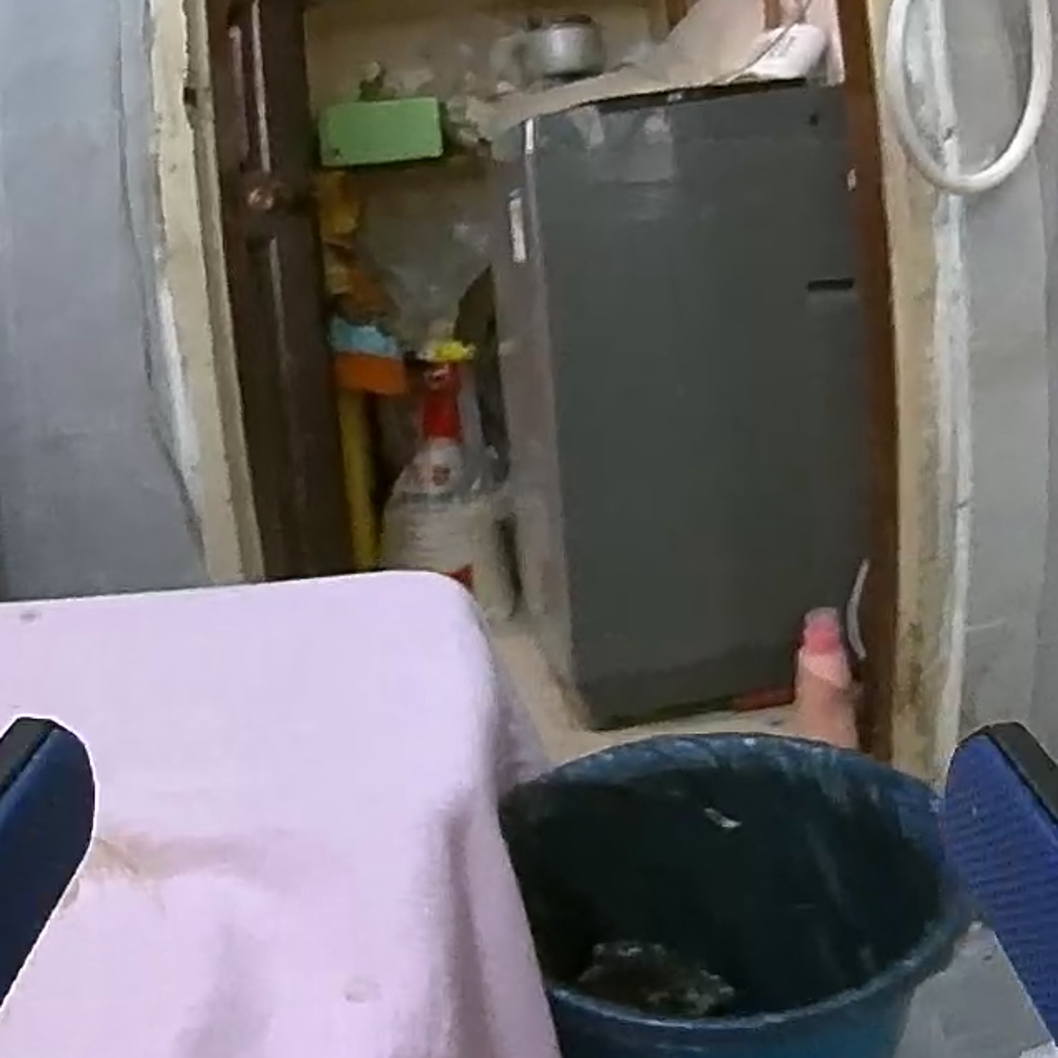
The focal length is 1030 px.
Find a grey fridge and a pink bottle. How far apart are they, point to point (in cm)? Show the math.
Grey fridge: pixel (677, 255), depth ≈ 129.0 cm
Pink bottle: pixel (825, 699), depth ≈ 113.7 cm
Offset across the image ≈ 56.4 cm
Depth offset = 129.0 - 113.7 = 15.3 cm
Total distance = sqrt(offset across the image^2 + depth offset^2) = sqrt(56.4^2 + 15.3^2) = 58.4 cm
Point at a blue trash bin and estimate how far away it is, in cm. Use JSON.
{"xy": [769, 872], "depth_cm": 59.5}
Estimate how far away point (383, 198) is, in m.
2.066
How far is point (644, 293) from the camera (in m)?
1.294
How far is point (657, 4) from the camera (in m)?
2.093
